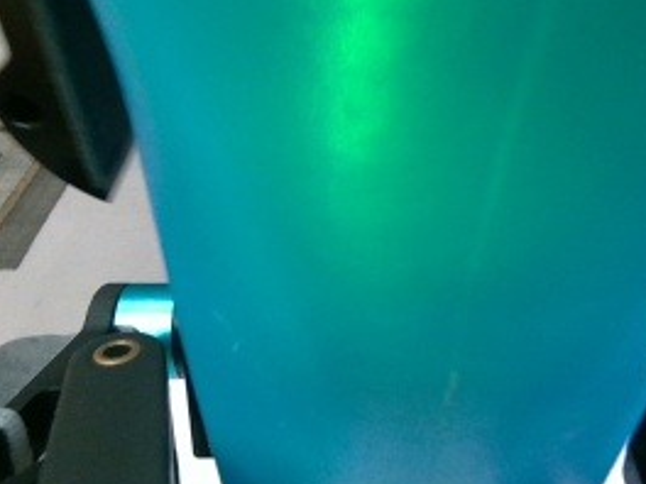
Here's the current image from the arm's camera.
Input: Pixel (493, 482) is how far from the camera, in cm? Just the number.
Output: 6.9
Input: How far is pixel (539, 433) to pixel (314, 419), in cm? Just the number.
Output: 2.7
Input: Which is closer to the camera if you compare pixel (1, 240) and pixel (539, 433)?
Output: pixel (539, 433)
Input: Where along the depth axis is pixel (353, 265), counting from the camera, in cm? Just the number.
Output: 5.0
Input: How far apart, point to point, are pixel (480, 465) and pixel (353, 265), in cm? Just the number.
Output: 3.5
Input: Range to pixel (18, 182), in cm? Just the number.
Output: 167.6
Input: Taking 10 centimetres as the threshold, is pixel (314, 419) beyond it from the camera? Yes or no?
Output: no
